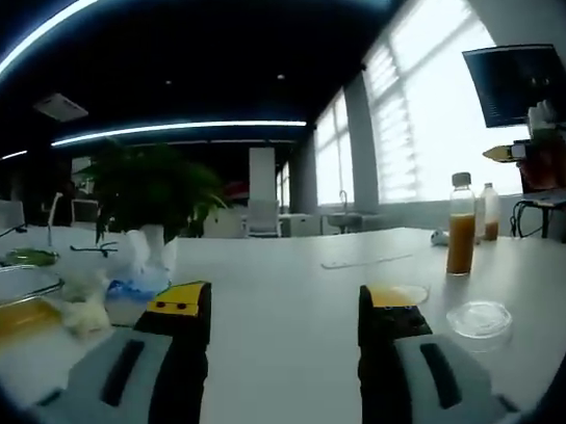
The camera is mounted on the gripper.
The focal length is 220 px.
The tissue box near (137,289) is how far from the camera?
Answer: 229 mm
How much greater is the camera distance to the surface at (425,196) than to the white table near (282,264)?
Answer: 909 mm
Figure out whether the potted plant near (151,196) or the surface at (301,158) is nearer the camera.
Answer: the potted plant near (151,196)
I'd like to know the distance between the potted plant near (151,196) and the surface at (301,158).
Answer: 5161 mm
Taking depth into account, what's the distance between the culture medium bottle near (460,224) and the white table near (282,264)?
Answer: 476 mm
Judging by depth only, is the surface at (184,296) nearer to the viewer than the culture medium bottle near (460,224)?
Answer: yes
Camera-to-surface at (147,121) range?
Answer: 3394 mm
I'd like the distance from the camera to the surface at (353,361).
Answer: 186 mm
